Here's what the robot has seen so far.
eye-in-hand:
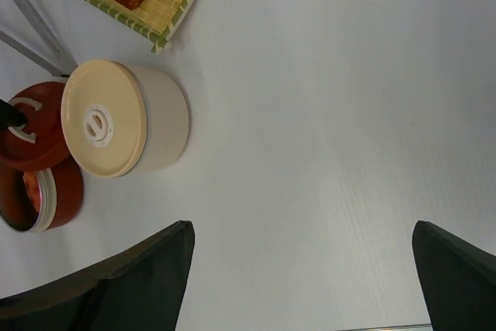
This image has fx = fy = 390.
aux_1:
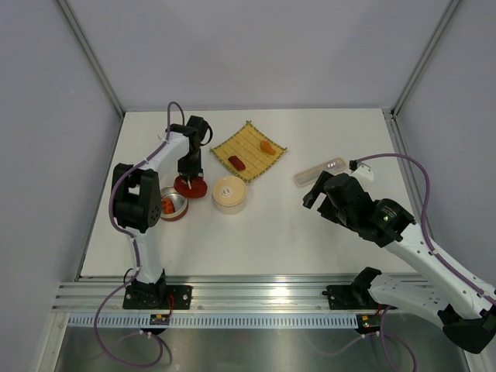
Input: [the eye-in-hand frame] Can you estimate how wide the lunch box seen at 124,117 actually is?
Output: 13.0 cm.
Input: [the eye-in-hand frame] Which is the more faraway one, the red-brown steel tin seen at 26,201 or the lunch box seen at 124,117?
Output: The red-brown steel tin.
